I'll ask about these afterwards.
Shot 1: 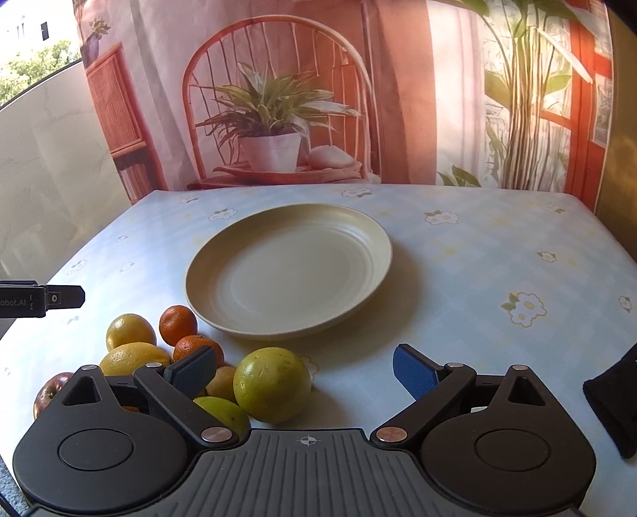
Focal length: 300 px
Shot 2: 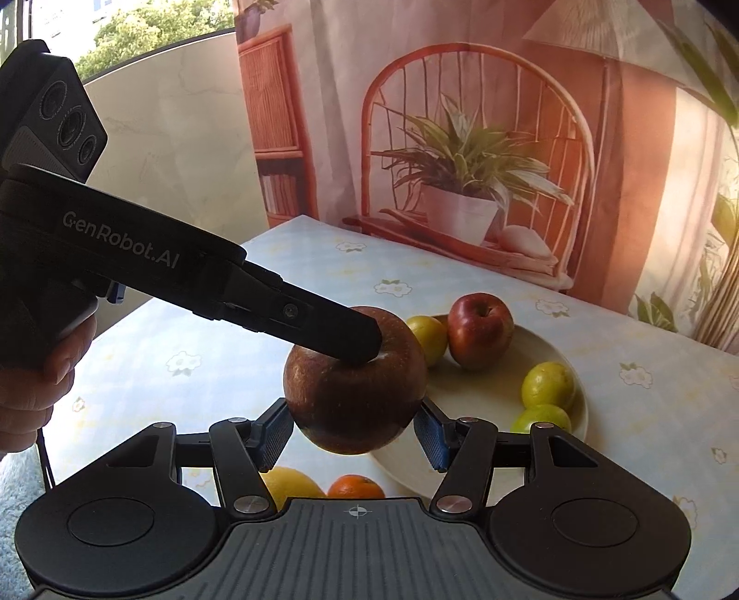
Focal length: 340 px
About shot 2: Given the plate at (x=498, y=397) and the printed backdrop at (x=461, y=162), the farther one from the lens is the printed backdrop.
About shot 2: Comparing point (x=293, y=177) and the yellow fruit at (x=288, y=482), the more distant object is point (x=293, y=177).
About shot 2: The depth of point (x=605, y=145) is 327 millimeters.
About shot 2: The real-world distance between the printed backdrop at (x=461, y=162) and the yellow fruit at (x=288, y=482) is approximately 500 millimeters.
